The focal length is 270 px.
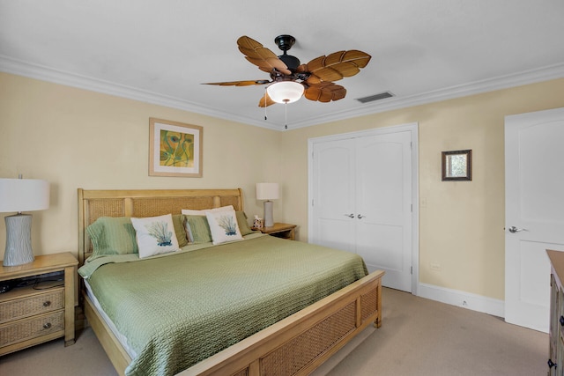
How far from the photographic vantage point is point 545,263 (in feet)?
8.34

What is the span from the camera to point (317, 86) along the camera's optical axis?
7.00 feet

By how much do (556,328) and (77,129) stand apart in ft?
13.5

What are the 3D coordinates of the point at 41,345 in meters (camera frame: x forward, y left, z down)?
(2.36, 2.07, 1.36)

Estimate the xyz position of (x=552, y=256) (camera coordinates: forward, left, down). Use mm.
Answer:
(1648, -1636, 415)

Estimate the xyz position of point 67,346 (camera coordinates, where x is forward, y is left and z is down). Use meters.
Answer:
(2.34, 1.84, 1.36)

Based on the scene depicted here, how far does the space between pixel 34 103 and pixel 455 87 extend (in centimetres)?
433

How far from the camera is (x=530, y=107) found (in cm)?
273

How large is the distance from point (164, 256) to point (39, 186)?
119cm

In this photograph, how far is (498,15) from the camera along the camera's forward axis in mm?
1790

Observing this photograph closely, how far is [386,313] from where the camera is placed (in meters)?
2.94

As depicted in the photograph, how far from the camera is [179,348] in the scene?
1.35 m

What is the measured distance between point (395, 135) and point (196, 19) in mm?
2778

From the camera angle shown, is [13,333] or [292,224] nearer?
[13,333]

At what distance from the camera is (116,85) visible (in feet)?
9.87

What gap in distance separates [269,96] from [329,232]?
2708mm

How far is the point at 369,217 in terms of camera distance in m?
3.88

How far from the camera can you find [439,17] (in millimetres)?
1811

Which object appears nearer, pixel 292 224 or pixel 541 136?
pixel 541 136

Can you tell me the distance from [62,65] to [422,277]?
4.49m

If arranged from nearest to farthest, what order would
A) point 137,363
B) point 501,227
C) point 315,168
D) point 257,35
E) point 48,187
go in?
point 137,363
point 257,35
point 48,187
point 501,227
point 315,168

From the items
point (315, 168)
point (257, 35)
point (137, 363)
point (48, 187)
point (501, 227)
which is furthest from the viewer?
point (315, 168)

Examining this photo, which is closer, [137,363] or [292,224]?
[137,363]
